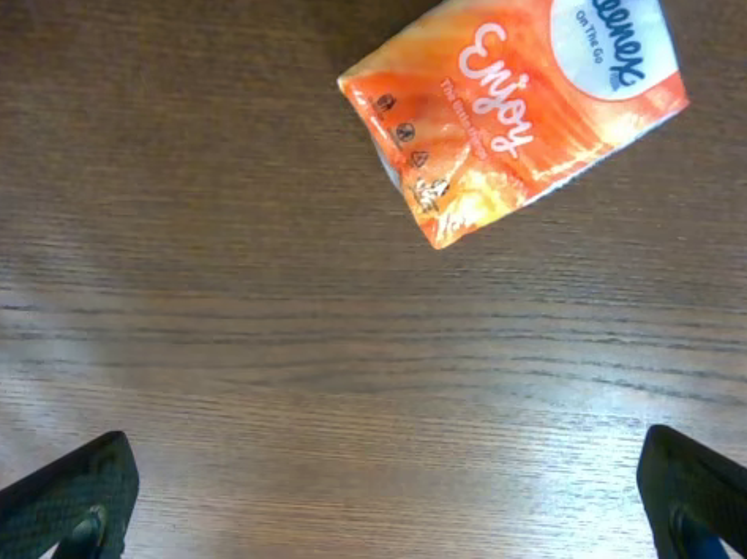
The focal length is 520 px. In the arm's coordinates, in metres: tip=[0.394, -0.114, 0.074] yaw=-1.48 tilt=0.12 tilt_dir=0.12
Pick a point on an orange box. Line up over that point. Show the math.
Orange box: pixel (525, 79)
Spot straight below the gripper: (390, 296)
Gap right in the image ≈ 0.033 m
Gap up in the image ≈ 0.067 m
Image right, in the arm's axes = (cos(yaw), sin(yaw)) = (cos(-1.48), sin(-1.48)) = (0.091, -0.996)
Image up, in the arm's axes = (-sin(yaw), cos(yaw)) = (0.996, 0.091)
Move = gap right · image right + gap up · image up = 0.033 · (0.091, -0.996) + 0.067 · (0.996, 0.091) = (0.070, -0.027) m
Target = tip + move = (0.394, -0.114) + (0.070, -0.027) = (0.464, -0.141) m
Length of the move = √(0.070² + (-0.027)²) = 0.075 m
Lined up before the move (within 0.02 m)? 0.075 ≥ 0.02, so no
